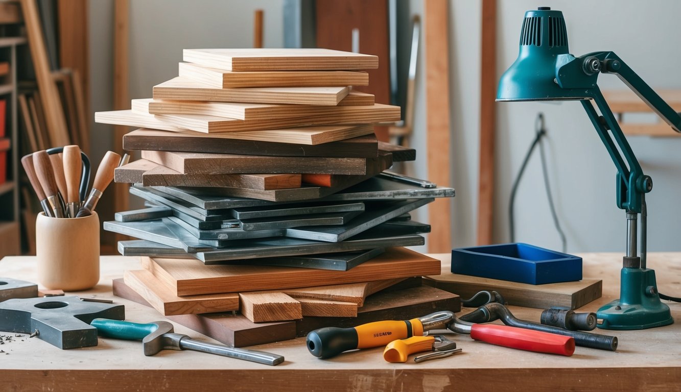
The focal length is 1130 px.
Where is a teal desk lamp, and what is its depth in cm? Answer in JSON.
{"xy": [633, 184], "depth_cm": 157.7}
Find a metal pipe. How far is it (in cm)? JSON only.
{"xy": [513, 321], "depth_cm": 155.8}
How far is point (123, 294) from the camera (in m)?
1.737
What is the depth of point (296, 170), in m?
1.609
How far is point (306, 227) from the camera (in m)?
1.627
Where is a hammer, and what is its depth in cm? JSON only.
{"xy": [173, 340], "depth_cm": 149.0}
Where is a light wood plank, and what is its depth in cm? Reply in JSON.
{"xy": [284, 276], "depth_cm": 158.4}
